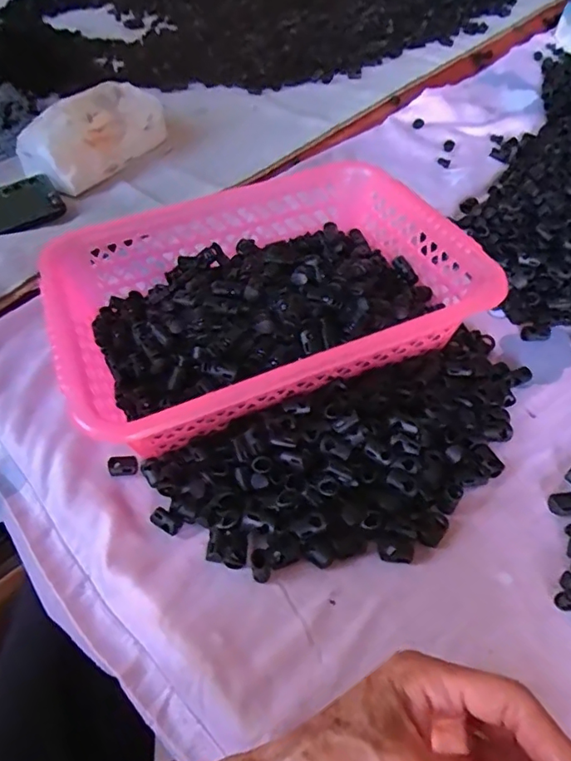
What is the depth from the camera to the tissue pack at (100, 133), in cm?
62.6
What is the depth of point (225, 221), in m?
0.382
